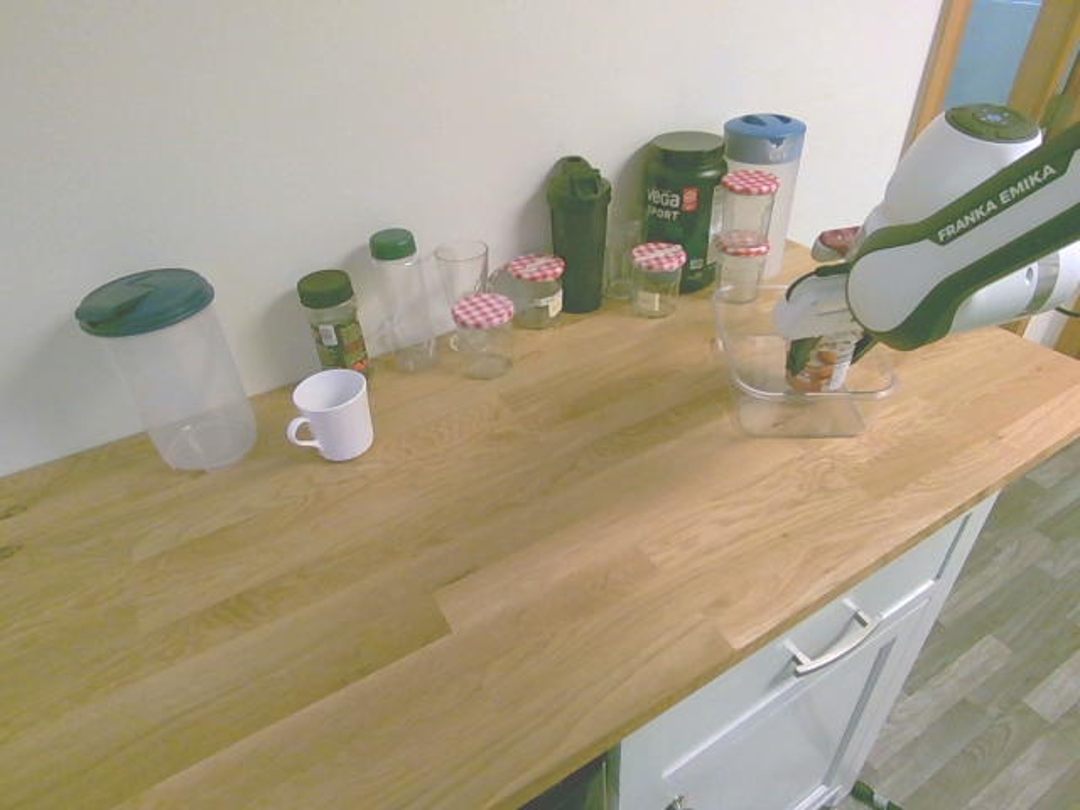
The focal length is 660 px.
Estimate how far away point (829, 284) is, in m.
0.657
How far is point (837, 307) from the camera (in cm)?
68.3
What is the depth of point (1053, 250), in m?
0.413
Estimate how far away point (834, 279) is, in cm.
65.8
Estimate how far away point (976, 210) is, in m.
0.437
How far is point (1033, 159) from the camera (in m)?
0.401
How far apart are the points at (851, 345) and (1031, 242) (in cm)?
39.7
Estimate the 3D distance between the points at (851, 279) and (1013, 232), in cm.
13.1
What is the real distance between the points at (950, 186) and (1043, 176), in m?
0.151
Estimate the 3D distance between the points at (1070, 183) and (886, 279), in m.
0.131
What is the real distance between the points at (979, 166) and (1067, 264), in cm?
9.9
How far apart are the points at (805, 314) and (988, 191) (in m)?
0.252
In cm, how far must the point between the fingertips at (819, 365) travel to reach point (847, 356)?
3.4
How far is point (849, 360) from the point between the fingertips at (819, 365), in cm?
3.5
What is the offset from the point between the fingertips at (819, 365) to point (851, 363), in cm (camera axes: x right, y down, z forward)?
3.5, -0.1, -1.0
